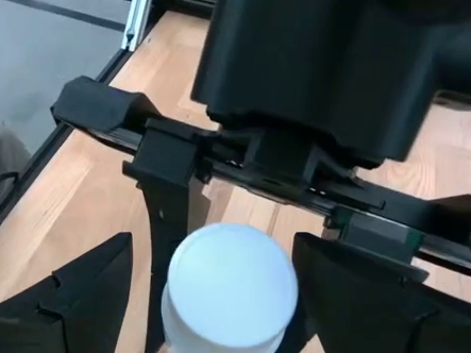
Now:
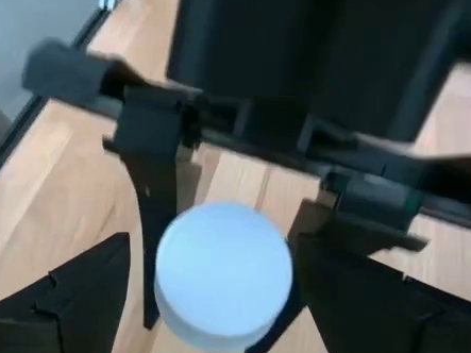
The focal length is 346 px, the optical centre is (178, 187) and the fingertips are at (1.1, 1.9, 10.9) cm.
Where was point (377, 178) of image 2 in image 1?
[378, 216]
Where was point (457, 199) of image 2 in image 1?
[453, 240]
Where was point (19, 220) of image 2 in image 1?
[38, 245]
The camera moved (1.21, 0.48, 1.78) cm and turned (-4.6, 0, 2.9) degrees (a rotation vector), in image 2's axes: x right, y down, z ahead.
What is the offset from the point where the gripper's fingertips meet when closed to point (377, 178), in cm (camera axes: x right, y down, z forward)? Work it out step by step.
Same point in image 1: (378, 216)
Lens distortion: small
Without the rotation = (378, 216) rotated by (4.6, 0, -2.9) degrees = (378, 178)
Disparity in x = 378 - 377 = 1 px, too small to triangulate
Estimated depth ≈ 11.3 cm
Right of the camera = (x - centre x) × depth / focal length = (377 - 178) × 11.3 / 346 = 6.5 cm
Down from the camera = (y - centre y) × depth / focal length = (178 - 187) × 11.3 / 346 = -0.3 cm
From the fingertips = (right, down, depth) - fingertips = (6.5, -0.3, 11.3) - (1.1, 1.9, 10.9) = (5.4, -2.2, 0.4) cm
Between the fingers? no
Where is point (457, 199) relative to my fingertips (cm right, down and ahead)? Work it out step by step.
Same point in image 1: (453, 240)
Lens distortion: too large to triangulate
Estimated depth ≈ 10.4 cm
Right of the camera = (x - centre x) × depth / focal length = (457 - 178) × 10.4 / 346 = 8.4 cm
Down from the camera = (y - centre y) × depth / focal length = (199 - 187) × 10.4 / 346 = 0.4 cm
From the fingertips = (right, down, depth) - fingertips = (8.4, 0.4, 10.4) - (1.1, 1.9, 10.9) = (7.3, -1.5, -0.5) cm
Between the fingers? no
